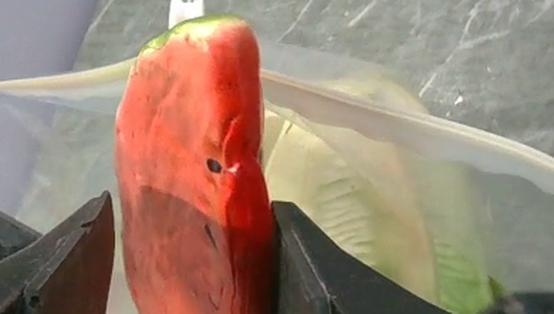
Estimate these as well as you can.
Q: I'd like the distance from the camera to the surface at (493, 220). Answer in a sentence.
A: The distance from the camera to the surface at (493, 220) is 34.9 cm.
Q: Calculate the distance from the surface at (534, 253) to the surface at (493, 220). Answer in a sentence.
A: The segment joining the surface at (534, 253) and the surface at (493, 220) has a length of 2.6 cm.
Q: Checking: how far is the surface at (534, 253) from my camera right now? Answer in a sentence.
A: From where the picture was taken, the surface at (534, 253) is about 33.5 cm away.
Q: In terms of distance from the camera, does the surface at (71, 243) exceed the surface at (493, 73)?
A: No
